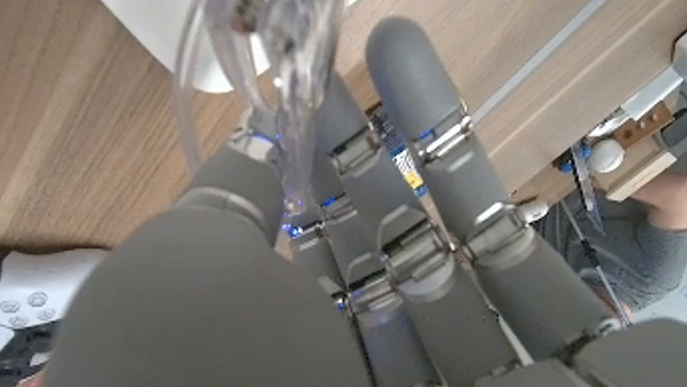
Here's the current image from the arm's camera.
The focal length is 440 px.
the controller located at (5, 317)-pixel (517, 103) closer to camera: the controller located at (5, 317)
sensor-to-pixel (47, 151) distance: 26.4 centimeters
nearer to lens (pixel (623, 181) / pixel (629, 261)): pixel (623, 181)
